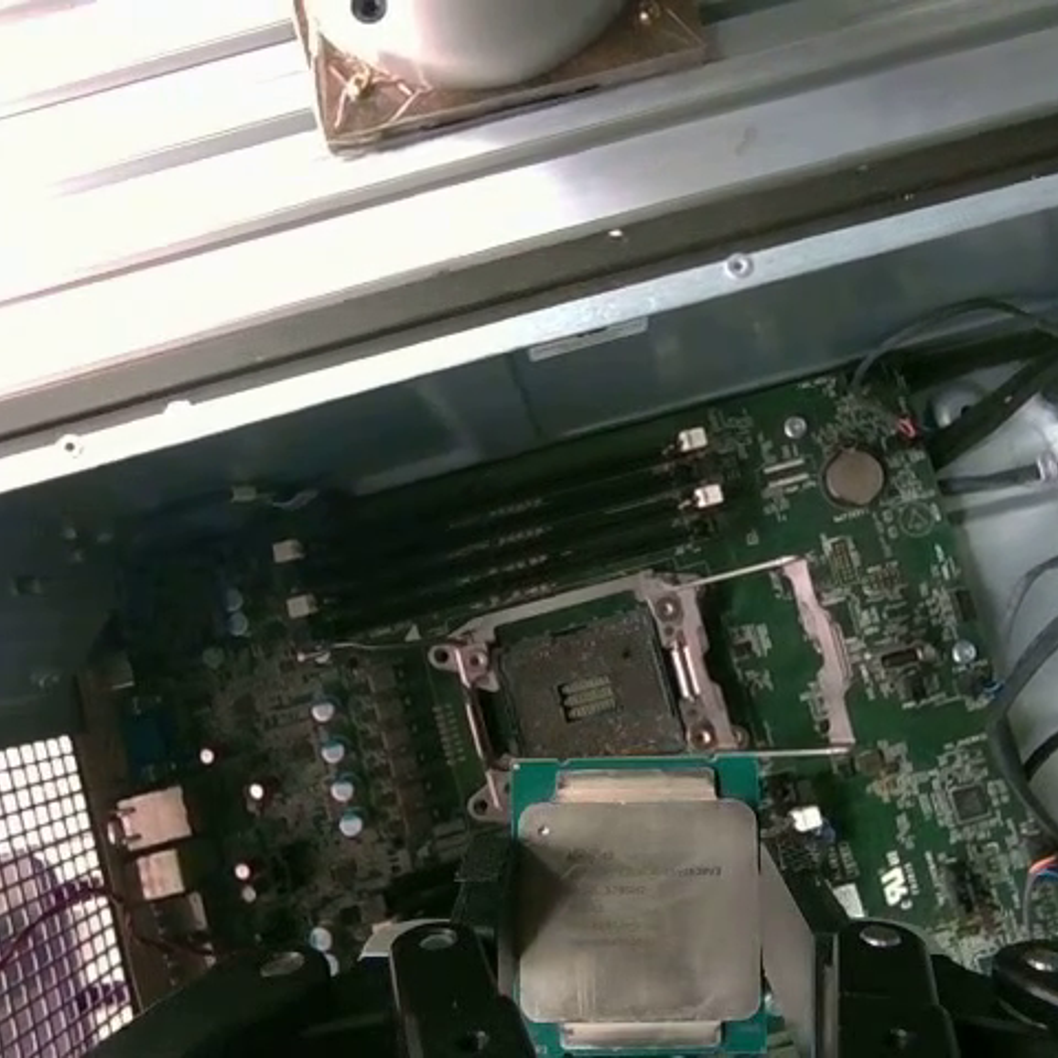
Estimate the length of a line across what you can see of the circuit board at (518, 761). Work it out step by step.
Actual size ≈ 28.3 cm
Endpoints: (209, 834), (982, 652)
Size in pixels = √((982 - 209)² + (834 - 652)²) = 794 px
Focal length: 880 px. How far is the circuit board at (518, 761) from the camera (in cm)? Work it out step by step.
Distance = focal length · actual size / size in pixels = 880 · 28.3 / 794 = 31.4 cm
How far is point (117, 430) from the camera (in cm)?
17.2
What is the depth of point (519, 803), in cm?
15.8
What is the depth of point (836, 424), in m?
0.321
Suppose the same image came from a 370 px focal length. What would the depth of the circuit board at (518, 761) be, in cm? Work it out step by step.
Distance = focal length · actual size / size in pixels = 370 · 28.3 / 794 = 13.2 cm
